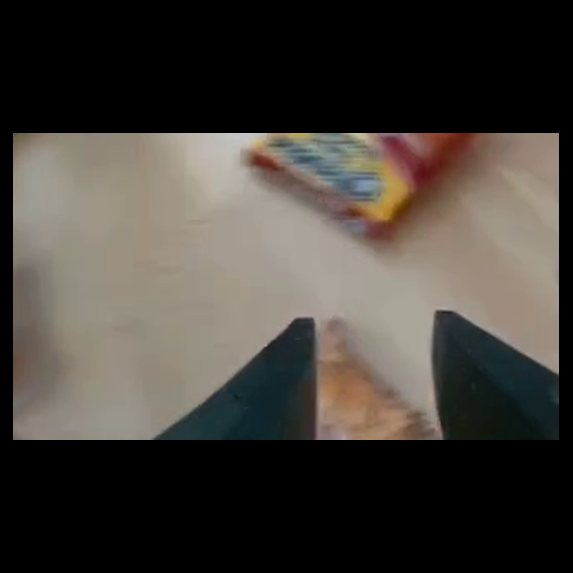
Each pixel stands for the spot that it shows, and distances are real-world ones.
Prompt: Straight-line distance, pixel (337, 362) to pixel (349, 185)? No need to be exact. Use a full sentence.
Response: Pixel (349, 185) lies at a distance from pixel (337, 362) of about 12 centimetres.

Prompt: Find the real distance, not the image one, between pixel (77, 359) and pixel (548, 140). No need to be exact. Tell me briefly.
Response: The Euclidean distance from pixel (77, 359) to pixel (548, 140) measures 36 centimetres.

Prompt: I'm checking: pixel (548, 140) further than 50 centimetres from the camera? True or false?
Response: false

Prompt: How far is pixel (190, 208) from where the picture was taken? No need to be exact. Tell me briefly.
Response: The range from the camera to pixel (190, 208) is 43 centimetres.

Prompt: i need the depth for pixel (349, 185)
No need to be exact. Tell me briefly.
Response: Looking through the camera, pixel (349, 185) is about 35 centimetres away.

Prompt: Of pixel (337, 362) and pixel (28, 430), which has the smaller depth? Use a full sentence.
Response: Of pixel (337, 362) and pixel (28, 430), the lower depth value goes to pixel (337, 362).

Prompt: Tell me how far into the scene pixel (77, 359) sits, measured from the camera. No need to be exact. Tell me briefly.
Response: Looking through the camera, pixel (77, 359) is about 40 centimetres away.

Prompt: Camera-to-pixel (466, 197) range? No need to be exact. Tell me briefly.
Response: The distance between the lens and pixel (466, 197) is 35 centimetres.

